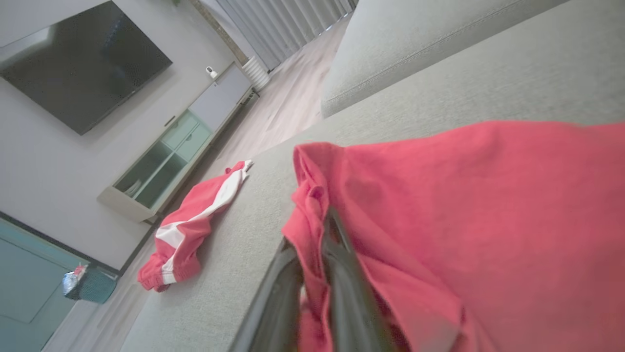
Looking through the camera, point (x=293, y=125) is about 1.59 m away.
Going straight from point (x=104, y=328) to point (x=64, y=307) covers 0.82 m.
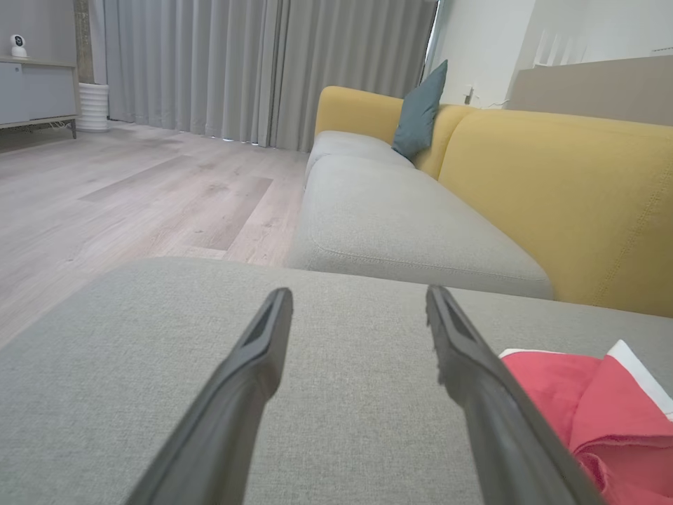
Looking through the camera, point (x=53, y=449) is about 0.21 m away.
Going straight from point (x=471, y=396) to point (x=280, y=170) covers 2.80 m.
